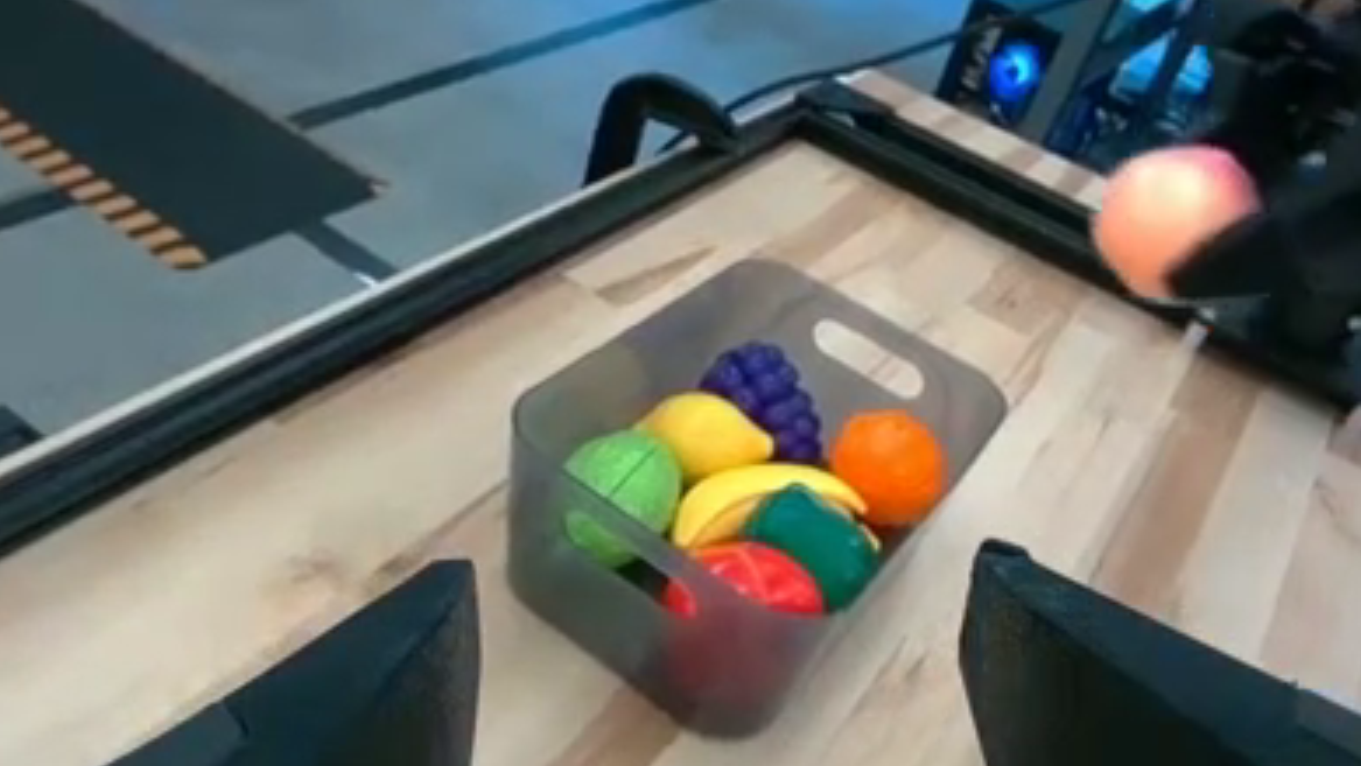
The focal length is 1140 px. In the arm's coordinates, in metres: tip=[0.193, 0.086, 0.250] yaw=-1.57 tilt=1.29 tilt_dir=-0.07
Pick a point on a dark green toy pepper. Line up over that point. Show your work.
Dark green toy pepper: at (802, 529)
Where the gripper would land: below the picture
Offset right in the picture ≈ 0.118 m
Offset up in the picture ≈ 0.255 m
Picture right, in the arm's axes = (cos(yaw), sin(yaw)) = (cos(-1.57), sin(-1.57)) = (0.001, -1.000)
Picture up, in the arm's axes = (-sin(yaw), cos(yaw)) = (1.000, 0.001)
Move = offset right * picture right + offset up * picture up = 0.118 * (0.001, -1.000) + 0.255 * (1.000, 0.001) = (0.255, -0.118) m
Goal = tip + move = (0.193, 0.086) + (0.255, -0.118) = (0.448, -0.032) m
Distance to move = sqrt(0.255^2 + (-0.118)^2) = 0.281 m
Lined up before moving (within 0.02 m)? 0.281 >= 0.02, so no
